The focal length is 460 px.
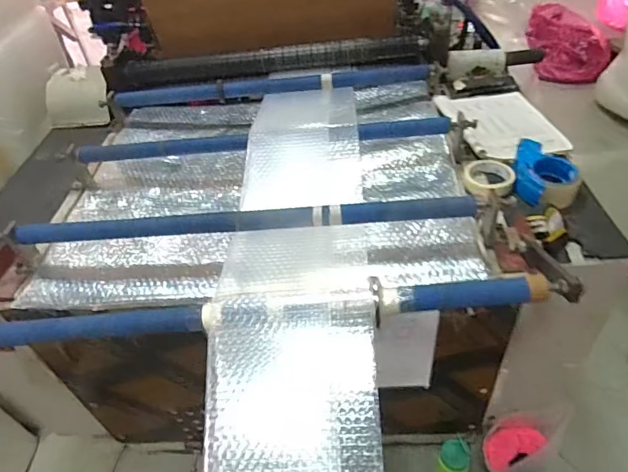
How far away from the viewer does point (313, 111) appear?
3.369 feet

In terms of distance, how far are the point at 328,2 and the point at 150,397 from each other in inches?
46.38

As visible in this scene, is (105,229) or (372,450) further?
(105,229)

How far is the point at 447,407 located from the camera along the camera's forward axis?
1097mm

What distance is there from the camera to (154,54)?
1.359 m

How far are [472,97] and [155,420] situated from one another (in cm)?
116.8

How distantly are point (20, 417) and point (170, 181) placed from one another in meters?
0.885

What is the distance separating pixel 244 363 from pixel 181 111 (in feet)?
2.963

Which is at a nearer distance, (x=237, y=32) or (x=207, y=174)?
(x=207, y=174)

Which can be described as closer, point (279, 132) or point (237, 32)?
point (279, 132)

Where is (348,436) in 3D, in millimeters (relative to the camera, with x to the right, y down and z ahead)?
(43, 247, 569)

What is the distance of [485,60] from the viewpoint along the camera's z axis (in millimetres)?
1258

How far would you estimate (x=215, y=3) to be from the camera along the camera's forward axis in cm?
129.3

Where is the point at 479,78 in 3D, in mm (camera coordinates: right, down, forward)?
(443, -421, 1228)

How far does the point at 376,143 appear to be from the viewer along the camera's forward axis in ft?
3.493

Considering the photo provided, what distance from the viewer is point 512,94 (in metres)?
1.179

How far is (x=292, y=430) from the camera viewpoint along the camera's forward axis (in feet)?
1.914

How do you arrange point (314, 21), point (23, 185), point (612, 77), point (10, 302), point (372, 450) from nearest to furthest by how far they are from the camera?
1. point (372, 450)
2. point (10, 302)
3. point (23, 185)
4. point (314, 21)
5. point (612, 77)

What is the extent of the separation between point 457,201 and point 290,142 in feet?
1.191

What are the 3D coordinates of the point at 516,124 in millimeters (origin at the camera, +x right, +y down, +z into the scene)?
(469, -257, 1065)

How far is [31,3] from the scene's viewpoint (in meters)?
1.428

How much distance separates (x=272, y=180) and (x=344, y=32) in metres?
0.688

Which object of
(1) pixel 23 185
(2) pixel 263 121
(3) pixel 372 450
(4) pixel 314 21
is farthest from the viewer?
(4) pixel 314 21
